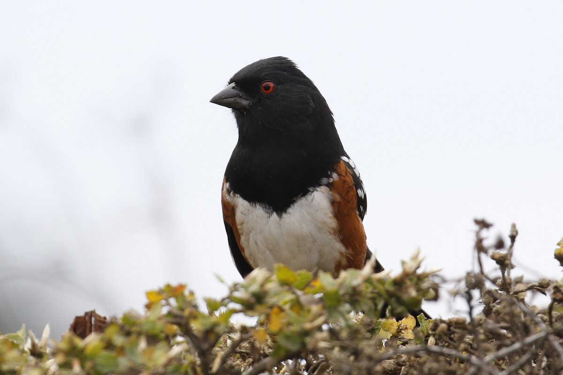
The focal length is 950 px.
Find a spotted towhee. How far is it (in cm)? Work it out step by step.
Pixel: (290, 176)
Edges: (259, 60), (313, 271)
Apparent span = √((313 - 259)² + (271 - 60)²) = 218 px
Physical span ≈ 9.0 cm
Distance = focal length · physical span / apparent span = 950 · 9.0 / 218 = 39.2 cm
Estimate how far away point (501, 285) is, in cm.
26.0
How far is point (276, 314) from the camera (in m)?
0.226
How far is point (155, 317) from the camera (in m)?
0.224
